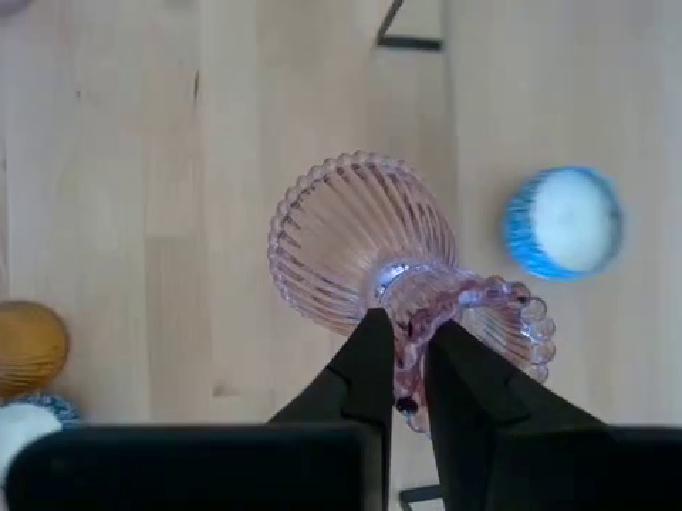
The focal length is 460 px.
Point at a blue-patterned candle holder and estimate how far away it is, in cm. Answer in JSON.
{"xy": [519, 233], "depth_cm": 24.8}
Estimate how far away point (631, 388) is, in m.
0.289
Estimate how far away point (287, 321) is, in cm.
38.3
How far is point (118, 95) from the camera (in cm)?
36.3
